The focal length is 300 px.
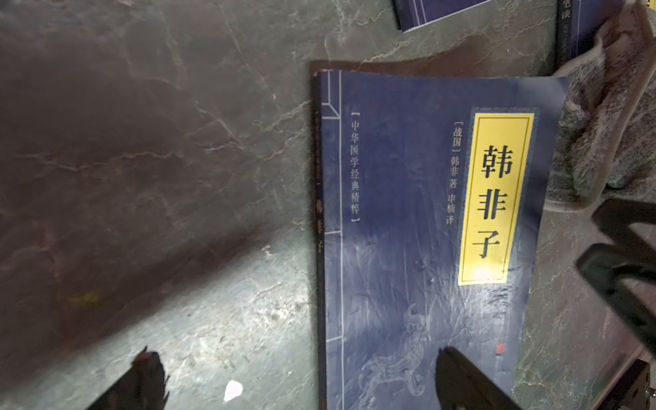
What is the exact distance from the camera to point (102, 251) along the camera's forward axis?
101mm

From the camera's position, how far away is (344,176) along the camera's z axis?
140mm

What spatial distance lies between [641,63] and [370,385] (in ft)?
0.917

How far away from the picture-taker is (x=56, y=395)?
0.322ft

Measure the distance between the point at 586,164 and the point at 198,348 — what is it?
0.282 m

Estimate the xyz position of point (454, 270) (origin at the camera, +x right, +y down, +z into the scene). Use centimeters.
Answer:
(7.2, 3.5, 18.3)

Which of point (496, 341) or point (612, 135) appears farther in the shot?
point (612, 135)

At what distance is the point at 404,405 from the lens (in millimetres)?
181

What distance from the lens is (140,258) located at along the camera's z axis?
108 millimetres

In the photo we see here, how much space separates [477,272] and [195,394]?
0.529 feet

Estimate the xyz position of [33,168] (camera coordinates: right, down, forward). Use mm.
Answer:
(-95, -11, 88)

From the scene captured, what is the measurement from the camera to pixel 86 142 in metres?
0.095

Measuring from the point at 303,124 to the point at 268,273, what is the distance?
0.217 ft

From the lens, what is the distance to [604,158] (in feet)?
0.784

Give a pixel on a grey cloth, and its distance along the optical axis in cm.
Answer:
(618,112), 23.5 cm

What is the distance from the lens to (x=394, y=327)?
17.0cm

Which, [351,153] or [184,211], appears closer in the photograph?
[184,211]

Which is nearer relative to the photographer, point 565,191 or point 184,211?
point 184,211
